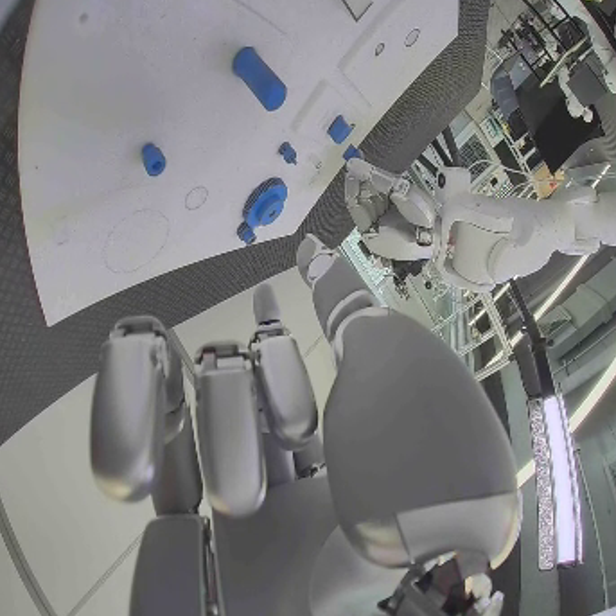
Which is nearest the camera out of the spot at (x=290, y=105) and the spot at (x=363, y=90)? spot at (x=290, y=105)
quick check: the spot at (x=155, y=254) or the spot at (x=230, y=268) closer to cam? spot at (x=155, y=254)
Which object has the greater depth, the spot at (x=478, y=153) or the spot at (x=329, y=108)? spot at (x=478, y=153)
Can you tell how far the spot at (x=196, y=202) is from the camera (m)? Digits only. 0.215
